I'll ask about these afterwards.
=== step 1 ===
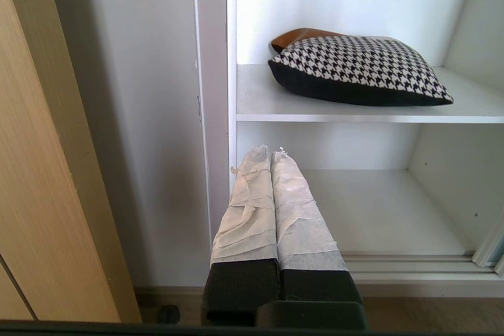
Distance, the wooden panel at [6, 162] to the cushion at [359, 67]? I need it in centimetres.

69.1

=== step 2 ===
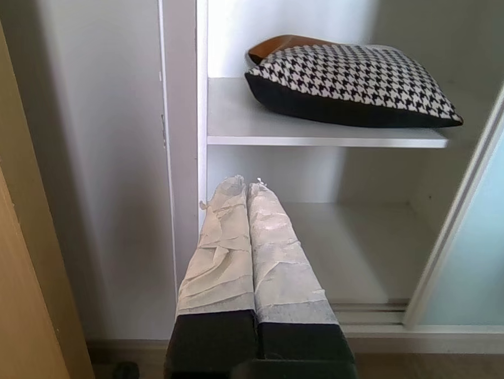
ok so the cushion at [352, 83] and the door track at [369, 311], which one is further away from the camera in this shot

door track

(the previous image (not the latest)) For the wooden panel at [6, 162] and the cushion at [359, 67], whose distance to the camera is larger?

cushion

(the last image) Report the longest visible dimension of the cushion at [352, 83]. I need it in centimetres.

38.3

